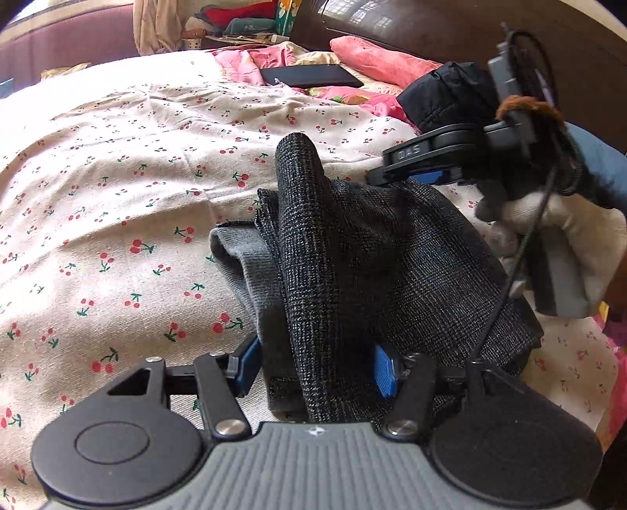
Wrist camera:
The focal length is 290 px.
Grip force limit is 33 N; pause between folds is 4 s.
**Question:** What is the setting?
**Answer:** a bed with a cherry-print sheet

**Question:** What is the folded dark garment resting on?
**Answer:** the patterned bed sheet

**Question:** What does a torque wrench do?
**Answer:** It tightens a fastener to a chosen torque.

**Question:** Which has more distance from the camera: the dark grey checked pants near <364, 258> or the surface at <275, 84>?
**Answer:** The surface at <275, 84>.

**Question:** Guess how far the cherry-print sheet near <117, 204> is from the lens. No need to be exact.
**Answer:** 19 cm.

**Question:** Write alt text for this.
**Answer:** Handheld grippers hold a folded dark garment on a bed.

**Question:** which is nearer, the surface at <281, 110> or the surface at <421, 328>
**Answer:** The surface at <421, 328>.

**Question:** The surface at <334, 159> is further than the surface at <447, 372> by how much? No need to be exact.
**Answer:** 19 cm.

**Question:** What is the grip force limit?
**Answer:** 33 N

